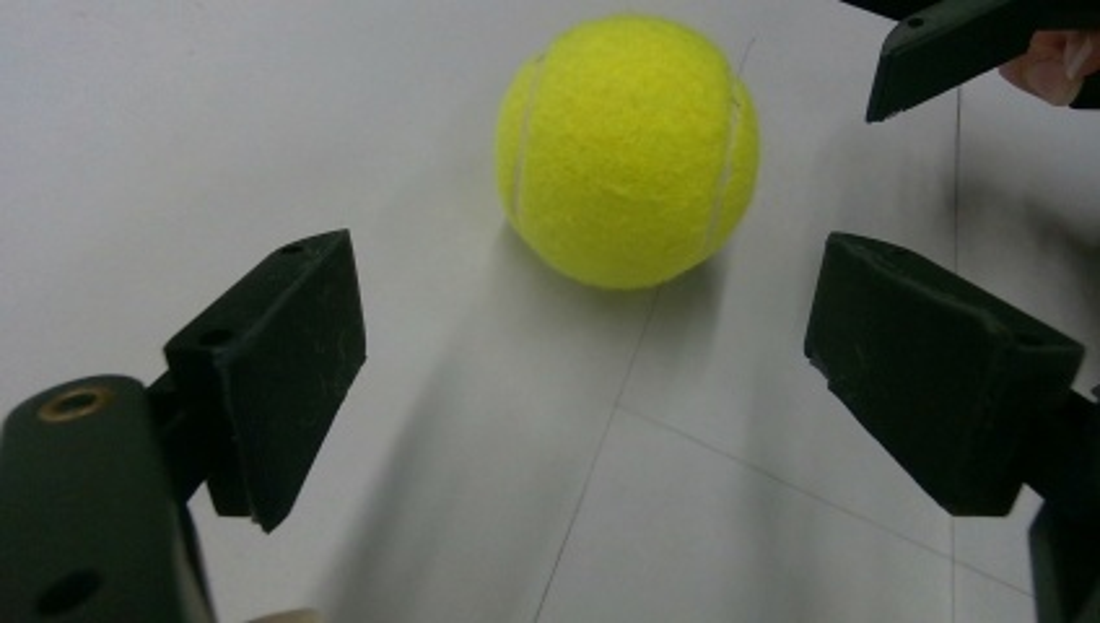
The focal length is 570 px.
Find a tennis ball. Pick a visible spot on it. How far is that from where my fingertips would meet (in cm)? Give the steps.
Where the fingertips would meet: at (574, 287), depth ≈ 10.8 cm
Tennis ball: at (629, 157), depth ≈ 11.6 cm
Ahead = object depth - fingertip depth = 11.6 - 10.8 = 0.8 cm
Right of the fingertips ≈ 1.2 cm
Down from the fingertips ≈ -2.7 cm
Distance = √(ahead² + right² + down²) = √(0.8² + 1.2² + (-2.7)²) = 3.1 cm
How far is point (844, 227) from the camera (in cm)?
19.8
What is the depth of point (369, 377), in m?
0.140
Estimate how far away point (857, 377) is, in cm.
7.7
